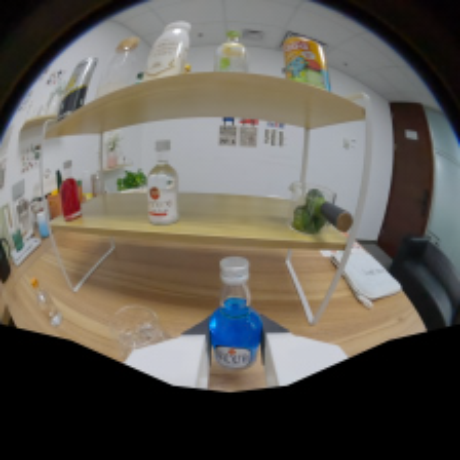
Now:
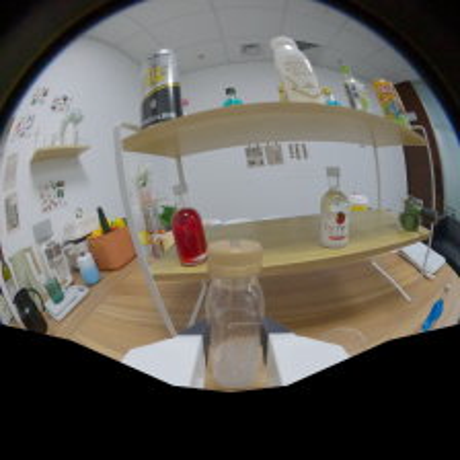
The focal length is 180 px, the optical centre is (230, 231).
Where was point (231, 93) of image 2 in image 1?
[140, 78]
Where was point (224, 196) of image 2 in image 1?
[191, 169]
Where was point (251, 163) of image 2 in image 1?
[223, 141]
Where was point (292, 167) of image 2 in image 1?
[264, 151]
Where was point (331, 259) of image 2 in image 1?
[141, 232]
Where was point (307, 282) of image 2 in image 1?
[197, 261]
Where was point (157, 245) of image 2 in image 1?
hidden
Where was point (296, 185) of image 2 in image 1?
[265, 170]
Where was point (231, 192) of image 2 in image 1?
[197, 166]
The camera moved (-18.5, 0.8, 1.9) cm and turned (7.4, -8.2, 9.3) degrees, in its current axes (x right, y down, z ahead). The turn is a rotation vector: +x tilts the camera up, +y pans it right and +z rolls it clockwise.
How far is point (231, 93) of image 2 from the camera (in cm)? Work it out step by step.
Match in image 1: (140, 78)
Lens distortion: too large to triangulate
Depth ≈ 25.0 cm
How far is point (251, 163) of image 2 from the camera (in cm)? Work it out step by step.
Match in image 1: (223, 141)
Lens distortion: too large to triangulate
Depth ≈ 187.2 cm
